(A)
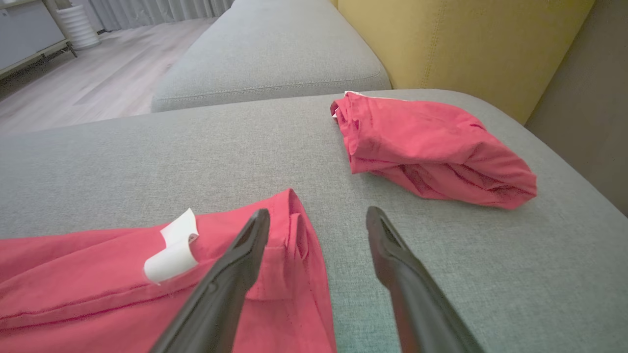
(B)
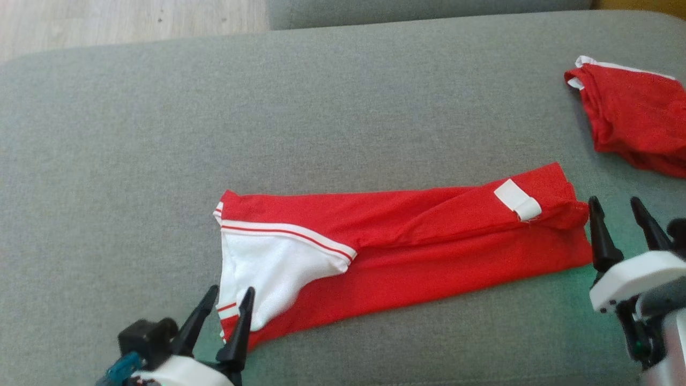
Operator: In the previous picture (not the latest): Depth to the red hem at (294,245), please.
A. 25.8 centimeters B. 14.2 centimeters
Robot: B
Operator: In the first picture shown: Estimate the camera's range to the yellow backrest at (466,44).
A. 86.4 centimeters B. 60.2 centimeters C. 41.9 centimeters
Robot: C
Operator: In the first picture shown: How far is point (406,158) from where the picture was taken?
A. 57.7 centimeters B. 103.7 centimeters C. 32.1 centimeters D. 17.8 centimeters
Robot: D
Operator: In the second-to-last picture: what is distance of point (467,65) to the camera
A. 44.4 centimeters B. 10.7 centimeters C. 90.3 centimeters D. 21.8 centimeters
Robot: A
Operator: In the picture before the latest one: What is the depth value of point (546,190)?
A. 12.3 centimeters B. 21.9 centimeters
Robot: B
